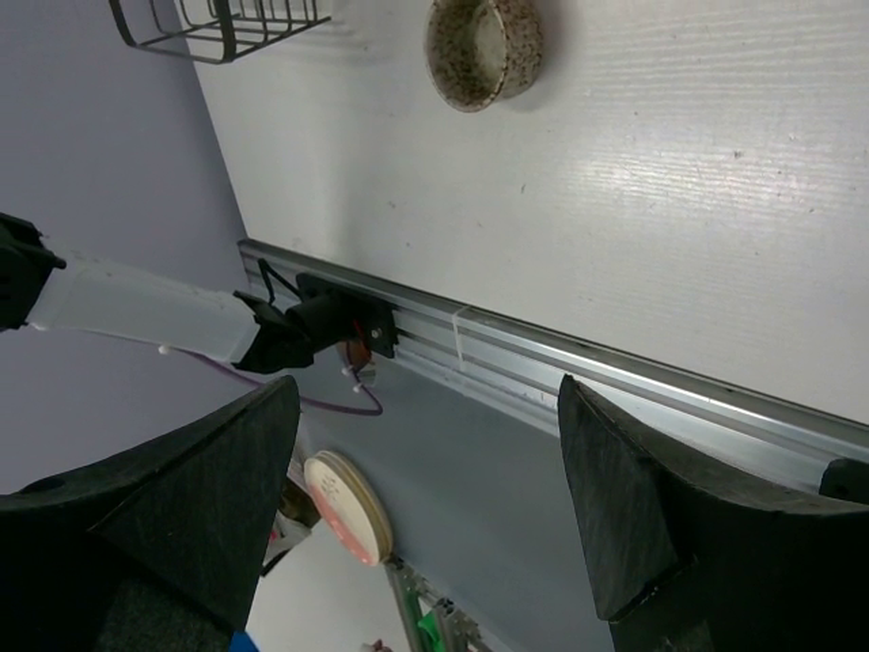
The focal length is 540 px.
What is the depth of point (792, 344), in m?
0.290
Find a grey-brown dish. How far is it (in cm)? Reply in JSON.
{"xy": [484, 44], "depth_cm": 35.1}
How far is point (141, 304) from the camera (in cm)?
44.1
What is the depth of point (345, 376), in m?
0.749
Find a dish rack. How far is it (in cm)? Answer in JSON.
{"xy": [227, 34], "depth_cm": 38.1}
